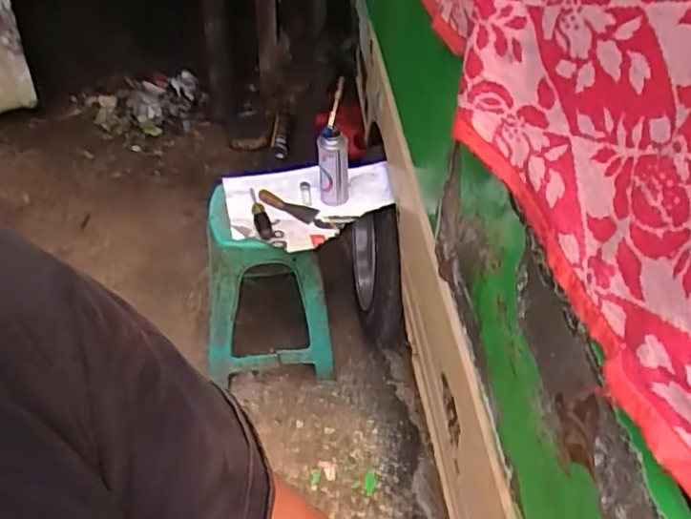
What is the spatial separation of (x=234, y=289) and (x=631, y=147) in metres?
0.985

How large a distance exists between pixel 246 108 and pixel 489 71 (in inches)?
68.29

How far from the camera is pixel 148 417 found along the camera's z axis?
27.5 cm

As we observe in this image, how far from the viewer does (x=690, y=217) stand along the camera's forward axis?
20.40 inches

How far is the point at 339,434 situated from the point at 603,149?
3.559 feet

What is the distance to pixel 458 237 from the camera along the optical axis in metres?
1.001

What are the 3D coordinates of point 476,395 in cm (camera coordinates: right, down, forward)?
(19.1, 19.8, 95.4)

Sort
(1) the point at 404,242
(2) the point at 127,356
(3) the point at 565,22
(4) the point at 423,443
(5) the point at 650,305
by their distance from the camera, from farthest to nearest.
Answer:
(4) the point at 423,443 → (1) the point at 404,242 → (3) the point at 565,22 → (5) the point at 650,305 → (2) the point at 127,356

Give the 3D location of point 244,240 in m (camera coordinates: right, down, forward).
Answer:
(-0.211, -0.039, 1.373)

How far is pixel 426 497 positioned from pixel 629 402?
100.6 cm

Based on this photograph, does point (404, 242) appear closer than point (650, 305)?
No

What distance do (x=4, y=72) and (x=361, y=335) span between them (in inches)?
63.05

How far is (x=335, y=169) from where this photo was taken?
1.406m

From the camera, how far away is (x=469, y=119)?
2.741ft

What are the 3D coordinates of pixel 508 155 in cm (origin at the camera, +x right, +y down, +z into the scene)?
(19.9, -12.8, 80.0)

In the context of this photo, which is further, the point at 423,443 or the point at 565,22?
the point at 423,443

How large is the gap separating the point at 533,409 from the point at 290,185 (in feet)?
2.841

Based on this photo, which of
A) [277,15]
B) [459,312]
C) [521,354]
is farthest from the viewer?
[277,15]

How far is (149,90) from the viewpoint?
251.8 centimetres

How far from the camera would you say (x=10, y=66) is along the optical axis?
2294mm

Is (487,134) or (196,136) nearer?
(487,134)

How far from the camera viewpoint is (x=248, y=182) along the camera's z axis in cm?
149.8

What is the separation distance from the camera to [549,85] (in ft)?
2.407
